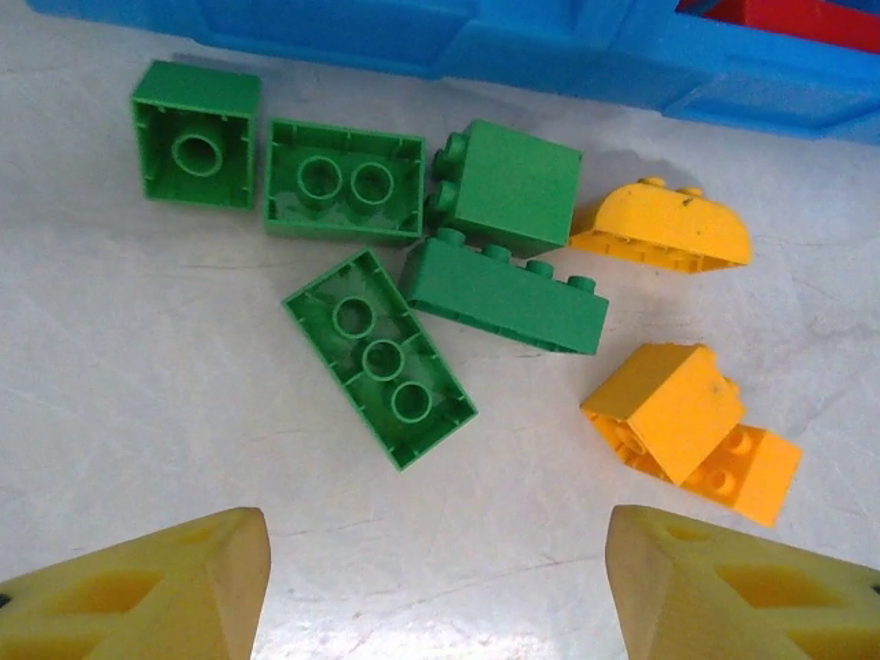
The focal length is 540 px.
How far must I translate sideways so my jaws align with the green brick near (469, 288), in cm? right by 1.1 cm
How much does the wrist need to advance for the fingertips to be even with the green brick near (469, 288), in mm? 86 mm
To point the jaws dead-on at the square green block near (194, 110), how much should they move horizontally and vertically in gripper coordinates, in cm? left by 6.5 cm; up by 6.2 cm
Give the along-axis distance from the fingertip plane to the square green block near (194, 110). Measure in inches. 3.5 in
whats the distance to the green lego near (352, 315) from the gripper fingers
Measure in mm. 94 mm
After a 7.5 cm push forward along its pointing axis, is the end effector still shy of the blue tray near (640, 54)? yes
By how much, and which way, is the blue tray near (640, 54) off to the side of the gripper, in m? right by 0.059 m
